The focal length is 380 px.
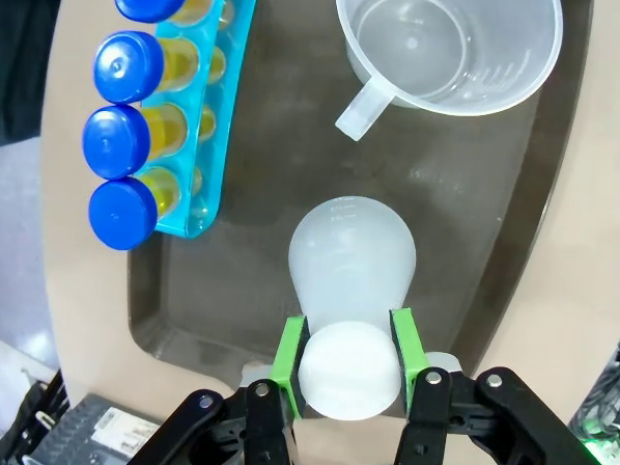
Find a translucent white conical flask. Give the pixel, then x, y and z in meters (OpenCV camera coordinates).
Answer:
(353,260), at (0.021, 0.013, 0.181)

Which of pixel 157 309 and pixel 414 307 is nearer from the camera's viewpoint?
pixel 414 307

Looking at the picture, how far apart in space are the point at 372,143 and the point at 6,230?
1871 millimetres

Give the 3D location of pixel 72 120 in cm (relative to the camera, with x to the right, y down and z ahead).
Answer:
(-20.4, -9.5, 26.7)

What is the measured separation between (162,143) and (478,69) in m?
0.194

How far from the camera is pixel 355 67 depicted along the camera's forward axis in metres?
0.217

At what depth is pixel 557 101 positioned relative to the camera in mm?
210

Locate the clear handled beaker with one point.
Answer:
(449,40)

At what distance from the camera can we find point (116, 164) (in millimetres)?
153

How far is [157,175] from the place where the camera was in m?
0.195

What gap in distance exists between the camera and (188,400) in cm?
10.3

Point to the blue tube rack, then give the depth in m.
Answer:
(213, 134), 0.227 m

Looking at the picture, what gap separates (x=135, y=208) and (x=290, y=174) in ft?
0.407

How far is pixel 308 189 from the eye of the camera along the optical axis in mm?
263

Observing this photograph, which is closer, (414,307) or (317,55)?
(317,55)

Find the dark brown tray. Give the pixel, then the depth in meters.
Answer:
[470, 217], 0.258 meters

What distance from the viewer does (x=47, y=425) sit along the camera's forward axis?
31.67 inches

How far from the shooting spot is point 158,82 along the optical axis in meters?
0.149

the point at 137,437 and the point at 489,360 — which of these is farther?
the point at 137,437

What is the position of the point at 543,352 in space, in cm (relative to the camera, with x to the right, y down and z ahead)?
(22.0, 11.3, 29.5)

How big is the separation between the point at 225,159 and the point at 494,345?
27.1 cm
